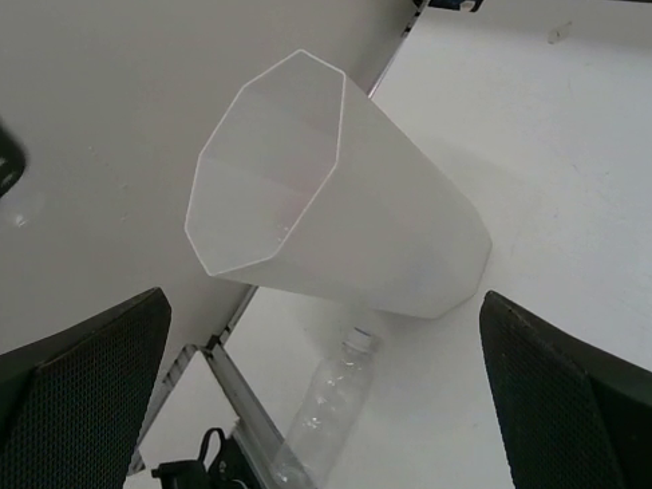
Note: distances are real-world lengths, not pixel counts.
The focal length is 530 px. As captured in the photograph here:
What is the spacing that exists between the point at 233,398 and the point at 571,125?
2.083ft

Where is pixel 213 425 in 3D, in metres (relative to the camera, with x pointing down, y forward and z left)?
(0.290, 0.850, 0.180)

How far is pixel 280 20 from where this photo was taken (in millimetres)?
785

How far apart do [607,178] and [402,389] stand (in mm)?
329

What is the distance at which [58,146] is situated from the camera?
705 millimetres

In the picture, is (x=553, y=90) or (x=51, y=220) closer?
(x=553, y=90)

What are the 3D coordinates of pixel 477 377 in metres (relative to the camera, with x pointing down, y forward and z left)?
(0.144, 0.565, -0.165)

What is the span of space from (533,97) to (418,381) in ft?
1.22

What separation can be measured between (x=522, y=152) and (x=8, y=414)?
62.1 cm

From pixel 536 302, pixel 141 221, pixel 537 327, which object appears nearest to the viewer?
pixel 537 327

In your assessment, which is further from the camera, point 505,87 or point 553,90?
point 505,87

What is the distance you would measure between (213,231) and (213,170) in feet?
0.23

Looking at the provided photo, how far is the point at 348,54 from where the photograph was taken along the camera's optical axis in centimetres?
87.7

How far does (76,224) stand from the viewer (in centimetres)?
76.9

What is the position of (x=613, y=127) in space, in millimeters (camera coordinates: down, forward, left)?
(-125, 545, -308)

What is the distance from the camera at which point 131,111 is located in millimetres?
735

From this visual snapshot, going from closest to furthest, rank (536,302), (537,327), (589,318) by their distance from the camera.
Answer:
(537,327)
(589,318)
(536,302)

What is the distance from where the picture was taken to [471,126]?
0.68 metres

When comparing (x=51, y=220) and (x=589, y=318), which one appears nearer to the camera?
(x=589, y=318)

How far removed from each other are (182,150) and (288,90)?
327 millimetres

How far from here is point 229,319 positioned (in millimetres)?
997

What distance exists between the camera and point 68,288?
0.81m

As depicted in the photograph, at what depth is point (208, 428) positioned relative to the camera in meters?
0.86
